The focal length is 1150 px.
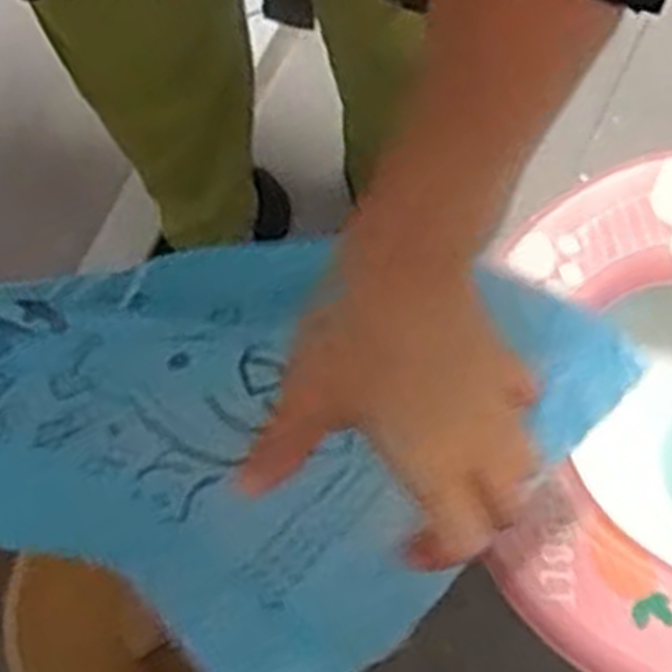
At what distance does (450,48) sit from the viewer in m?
0.335

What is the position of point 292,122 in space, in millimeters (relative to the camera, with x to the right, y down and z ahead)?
(-43, -216, 1183)

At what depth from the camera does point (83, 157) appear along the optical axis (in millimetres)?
1448

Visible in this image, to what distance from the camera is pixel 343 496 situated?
1.886 feet

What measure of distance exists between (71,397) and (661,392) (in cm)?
51.8

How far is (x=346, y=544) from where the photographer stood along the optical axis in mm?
587

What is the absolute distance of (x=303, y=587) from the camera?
592 mm

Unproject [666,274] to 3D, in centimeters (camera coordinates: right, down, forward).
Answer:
(22.6, -4.2, 77.8)

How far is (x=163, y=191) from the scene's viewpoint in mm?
1043

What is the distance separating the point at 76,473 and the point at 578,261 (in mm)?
353

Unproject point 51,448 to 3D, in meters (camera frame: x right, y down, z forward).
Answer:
(-0.137, 0.055, 0.569)

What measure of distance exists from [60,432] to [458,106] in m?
0.302

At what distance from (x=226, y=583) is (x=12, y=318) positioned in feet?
0.699

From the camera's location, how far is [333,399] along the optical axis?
1.260 ft

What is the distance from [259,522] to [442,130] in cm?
28.8

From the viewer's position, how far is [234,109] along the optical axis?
3.093ft

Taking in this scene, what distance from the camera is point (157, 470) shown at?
0.563 m
